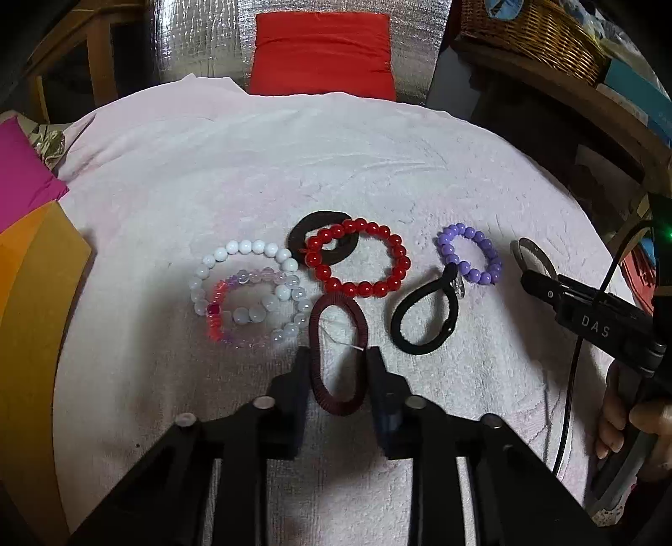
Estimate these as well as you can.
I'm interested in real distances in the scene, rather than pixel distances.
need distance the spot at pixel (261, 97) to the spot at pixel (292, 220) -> 16.5 inches.
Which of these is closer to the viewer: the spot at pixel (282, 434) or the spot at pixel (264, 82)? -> The spot at pixel (282, 434).
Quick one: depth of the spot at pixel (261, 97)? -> 15.8 inches.
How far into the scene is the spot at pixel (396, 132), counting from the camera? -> 12.5 inches.
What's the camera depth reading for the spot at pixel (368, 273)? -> 6.3 inches.
